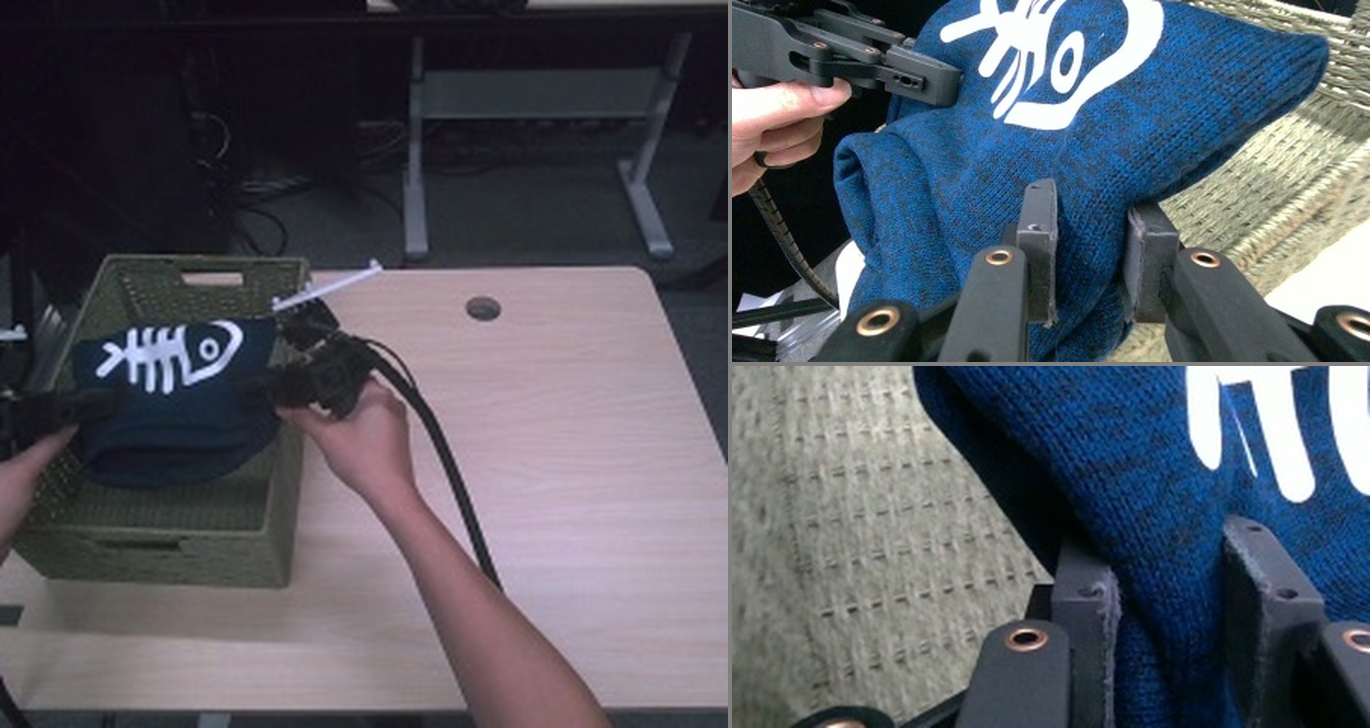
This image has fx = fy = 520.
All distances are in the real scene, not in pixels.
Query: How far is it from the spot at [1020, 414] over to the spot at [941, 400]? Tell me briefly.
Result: I get 21 millimeters.
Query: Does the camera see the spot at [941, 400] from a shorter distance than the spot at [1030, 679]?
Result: no
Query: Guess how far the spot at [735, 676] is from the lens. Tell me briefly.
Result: 137 millimeters, roughly.
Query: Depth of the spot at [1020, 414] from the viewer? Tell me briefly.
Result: Estimated at 78 millimeters.
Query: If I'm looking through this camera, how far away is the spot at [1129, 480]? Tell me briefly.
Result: 81 millimeters.
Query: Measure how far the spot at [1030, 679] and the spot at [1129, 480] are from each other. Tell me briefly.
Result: It comes to 35 millimeters.
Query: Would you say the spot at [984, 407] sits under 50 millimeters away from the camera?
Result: no
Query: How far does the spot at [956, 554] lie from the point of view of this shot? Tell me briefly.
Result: Around 274 millimeters.
